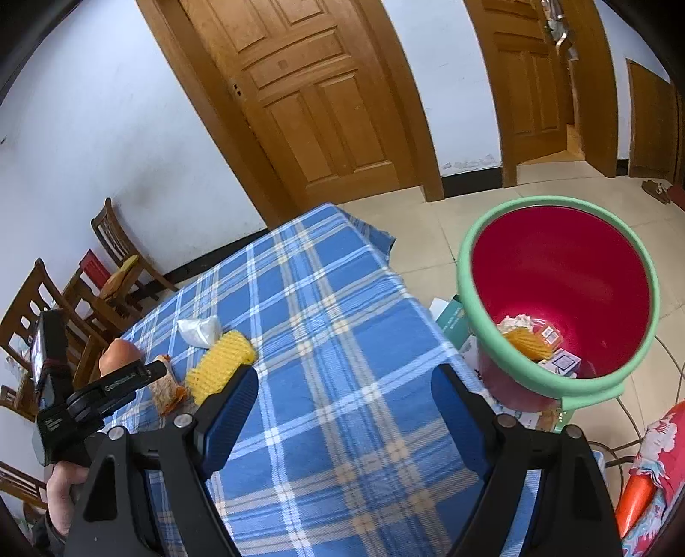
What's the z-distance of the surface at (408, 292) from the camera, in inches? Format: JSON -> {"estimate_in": 8.8}
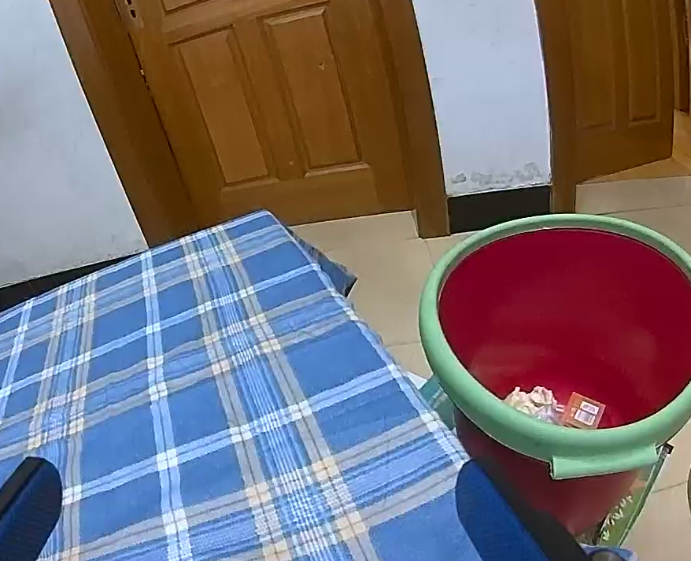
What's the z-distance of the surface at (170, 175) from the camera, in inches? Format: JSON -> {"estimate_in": 61.1}
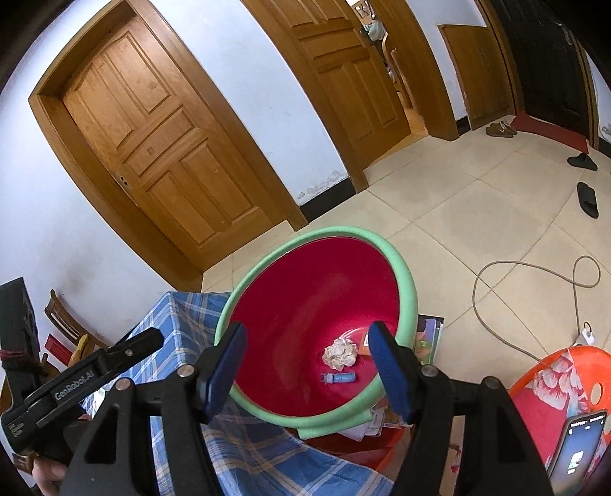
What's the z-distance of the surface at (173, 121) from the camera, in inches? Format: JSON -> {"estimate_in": 39.7}
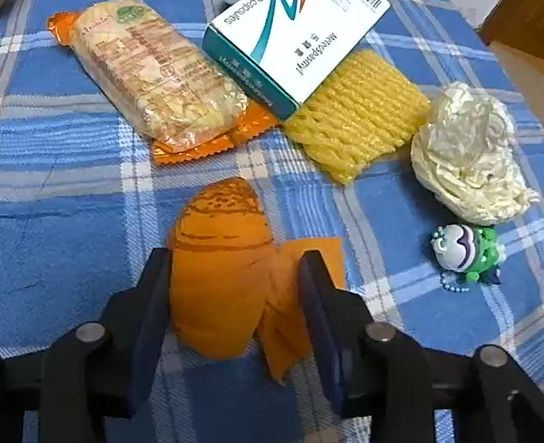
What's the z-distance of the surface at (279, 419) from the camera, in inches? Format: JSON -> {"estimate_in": 4.6}
